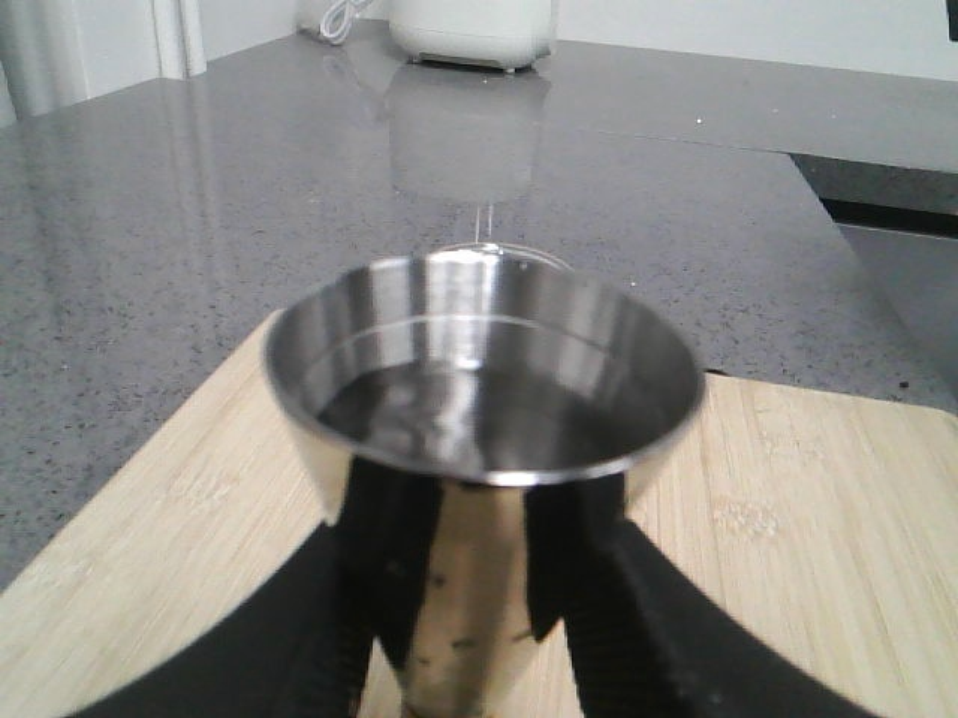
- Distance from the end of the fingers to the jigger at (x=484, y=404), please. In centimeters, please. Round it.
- Around 2 centimeters to the jigger at (x=484, y=404).
